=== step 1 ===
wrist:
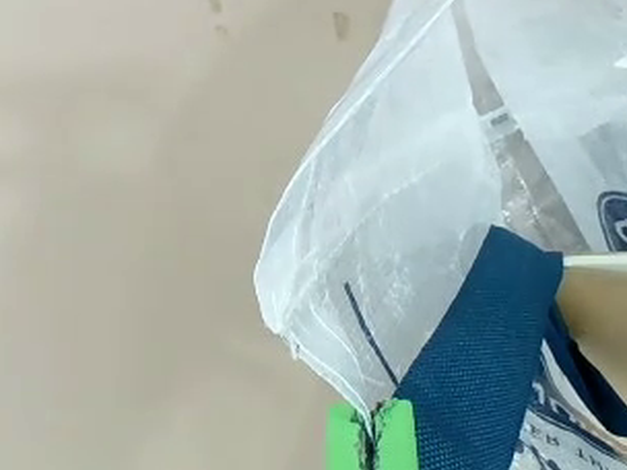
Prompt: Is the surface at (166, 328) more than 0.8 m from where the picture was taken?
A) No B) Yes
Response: A)

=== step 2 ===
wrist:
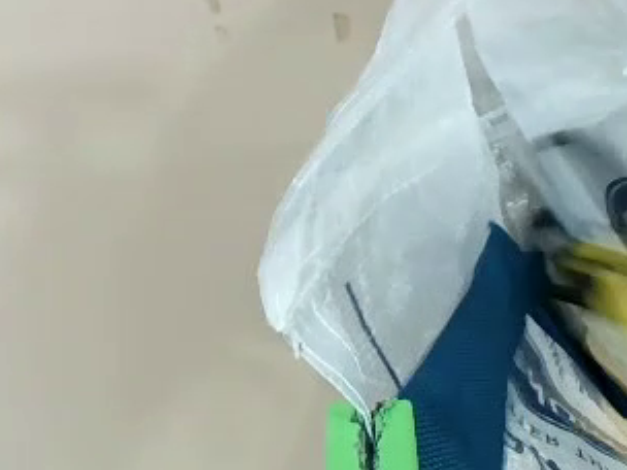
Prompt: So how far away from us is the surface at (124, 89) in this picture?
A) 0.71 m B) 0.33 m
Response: B)

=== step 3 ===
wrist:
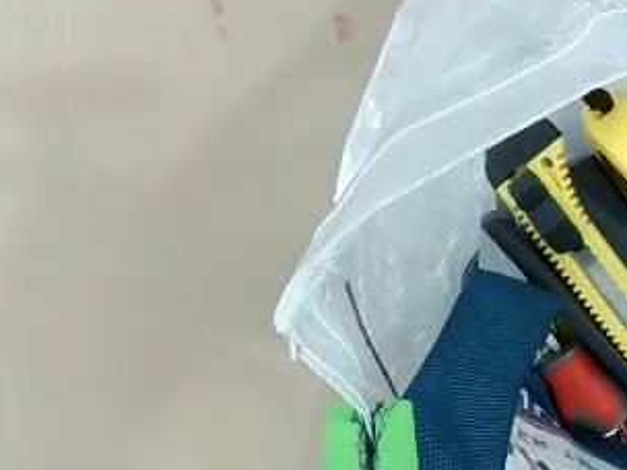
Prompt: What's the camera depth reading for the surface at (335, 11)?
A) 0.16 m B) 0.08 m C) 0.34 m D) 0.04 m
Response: C)

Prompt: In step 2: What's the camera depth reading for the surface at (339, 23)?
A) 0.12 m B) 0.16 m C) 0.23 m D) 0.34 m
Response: D)

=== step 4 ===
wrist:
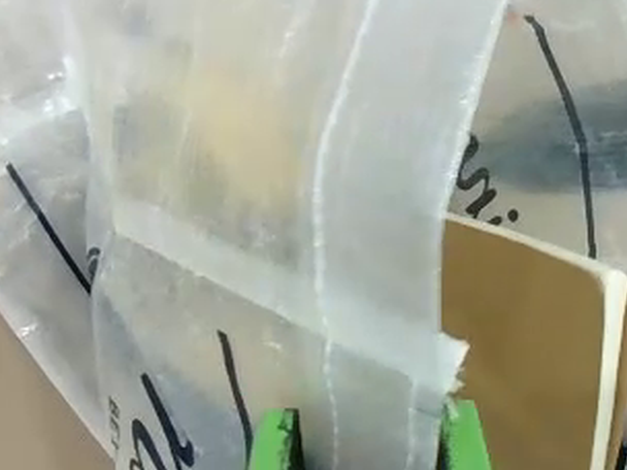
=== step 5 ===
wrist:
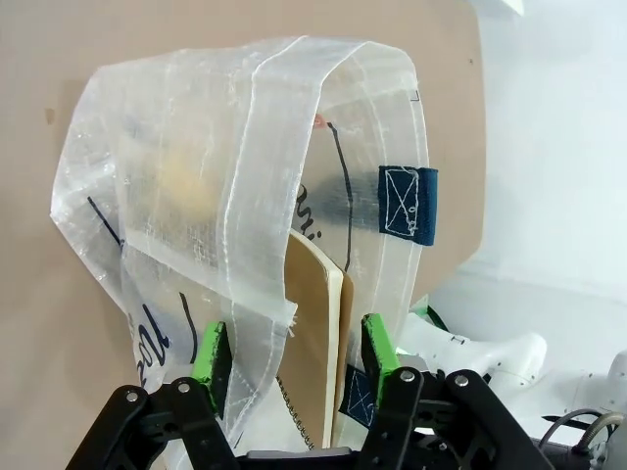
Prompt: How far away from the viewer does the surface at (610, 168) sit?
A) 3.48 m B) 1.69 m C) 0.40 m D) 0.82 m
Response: D)

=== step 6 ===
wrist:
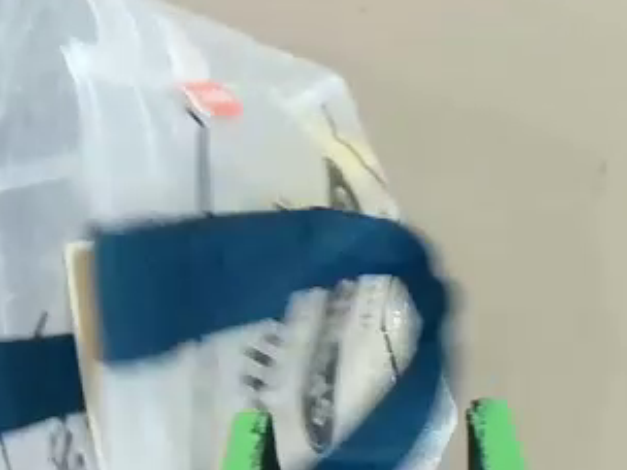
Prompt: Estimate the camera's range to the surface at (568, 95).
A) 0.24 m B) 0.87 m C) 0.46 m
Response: C)

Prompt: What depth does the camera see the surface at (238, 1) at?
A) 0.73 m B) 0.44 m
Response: B)

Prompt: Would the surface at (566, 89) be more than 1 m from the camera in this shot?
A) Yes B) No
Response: B)

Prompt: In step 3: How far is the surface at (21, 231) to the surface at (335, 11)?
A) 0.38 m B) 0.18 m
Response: B)

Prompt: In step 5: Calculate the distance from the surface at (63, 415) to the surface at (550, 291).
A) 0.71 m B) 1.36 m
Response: B)

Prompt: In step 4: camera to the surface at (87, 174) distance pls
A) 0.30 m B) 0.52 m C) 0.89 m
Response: A)

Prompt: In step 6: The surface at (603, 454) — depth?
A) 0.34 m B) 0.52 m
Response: B)

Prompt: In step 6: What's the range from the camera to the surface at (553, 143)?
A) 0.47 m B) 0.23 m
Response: A)

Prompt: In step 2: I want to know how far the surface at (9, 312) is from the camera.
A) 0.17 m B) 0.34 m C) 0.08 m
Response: B)

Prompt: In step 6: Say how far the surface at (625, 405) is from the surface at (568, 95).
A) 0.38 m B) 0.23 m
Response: B)

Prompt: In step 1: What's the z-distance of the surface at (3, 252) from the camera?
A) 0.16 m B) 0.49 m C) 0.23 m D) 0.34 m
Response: D)

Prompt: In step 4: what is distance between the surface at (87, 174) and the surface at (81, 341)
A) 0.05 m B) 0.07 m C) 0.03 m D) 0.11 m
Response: B)

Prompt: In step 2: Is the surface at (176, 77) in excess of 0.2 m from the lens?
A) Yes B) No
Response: A)

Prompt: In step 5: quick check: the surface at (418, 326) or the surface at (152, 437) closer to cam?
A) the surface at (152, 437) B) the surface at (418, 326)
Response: A)

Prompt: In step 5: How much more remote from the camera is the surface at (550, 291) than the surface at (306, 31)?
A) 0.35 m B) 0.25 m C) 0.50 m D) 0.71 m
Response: D)

